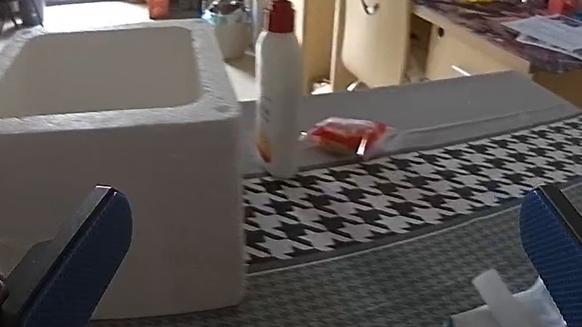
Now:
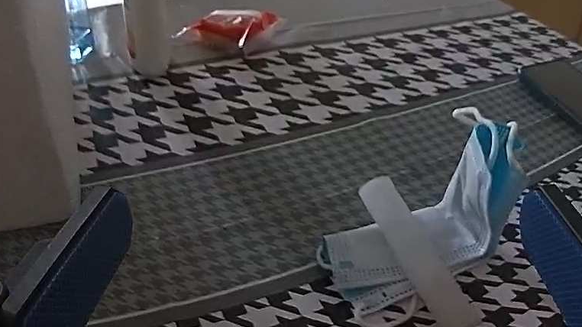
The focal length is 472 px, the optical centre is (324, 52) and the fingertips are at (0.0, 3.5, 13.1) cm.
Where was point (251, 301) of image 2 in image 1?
out of view
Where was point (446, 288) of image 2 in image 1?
out of view
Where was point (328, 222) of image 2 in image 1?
[447, 304]
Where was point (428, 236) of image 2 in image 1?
[525, 313]
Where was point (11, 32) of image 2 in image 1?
[225, 168]
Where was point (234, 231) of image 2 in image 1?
[376, 313]
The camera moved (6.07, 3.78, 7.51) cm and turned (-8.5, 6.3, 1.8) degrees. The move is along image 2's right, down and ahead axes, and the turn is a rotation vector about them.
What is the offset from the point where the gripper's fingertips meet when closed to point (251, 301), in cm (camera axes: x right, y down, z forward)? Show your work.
In image 1: out of view, so can't triangulate
Estimated depth ≈ 21.5 cm
Right of the camera ≈ -3.7 cm
Down from the camera ≈ 12.7 cm
Offset = (right, down, depth) - fingertips = (-3.7, 12.7, 21.5) - (0.0, 3.5, 13.1) = (-3.7, 9.2, 8.4) cm
If I closed now, would that point be between the fingertips? no
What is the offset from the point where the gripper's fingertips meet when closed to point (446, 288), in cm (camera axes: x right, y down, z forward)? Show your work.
In image 1: out of view, so can't triangulate
Estimated depth ≈ 22.0 cm
Right of the camera ≈ 6.4 cm
Down from the camera ≈ 12.4 cm
Offset = (right, down, depth) - fingertips = (6.4, 12.4, 22.0) - (0.0, 3.5, 13.1) = (6.4, 8.9, 8.9) cm
If I closed now, would that point be between the fingertips? no
